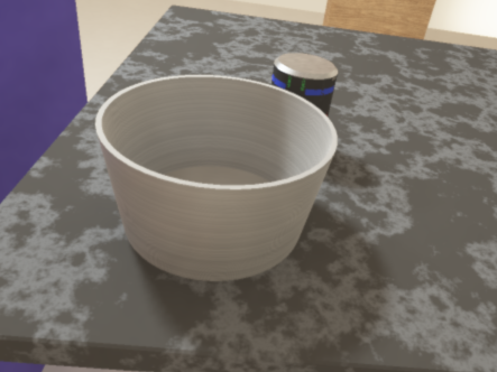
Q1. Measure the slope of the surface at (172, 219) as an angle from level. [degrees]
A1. 82 degrees

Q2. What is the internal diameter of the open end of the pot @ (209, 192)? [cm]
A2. 18.9 centimetres

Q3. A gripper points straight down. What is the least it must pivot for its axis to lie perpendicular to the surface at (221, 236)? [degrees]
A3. 82 degrees

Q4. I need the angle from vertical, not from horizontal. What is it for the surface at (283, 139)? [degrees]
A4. 8 degrees

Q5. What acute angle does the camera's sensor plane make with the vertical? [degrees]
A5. 35 degrees

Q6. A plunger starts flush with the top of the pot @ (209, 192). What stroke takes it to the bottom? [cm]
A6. 10.0 centimetres

